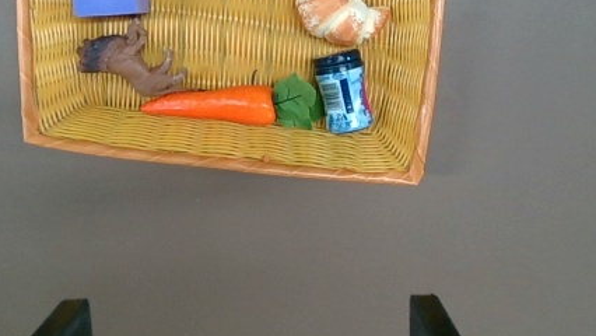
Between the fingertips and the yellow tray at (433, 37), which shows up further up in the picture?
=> the yellow tray at (433, 37)
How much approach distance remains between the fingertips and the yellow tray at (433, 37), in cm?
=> 36.1
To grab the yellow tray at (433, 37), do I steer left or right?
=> right
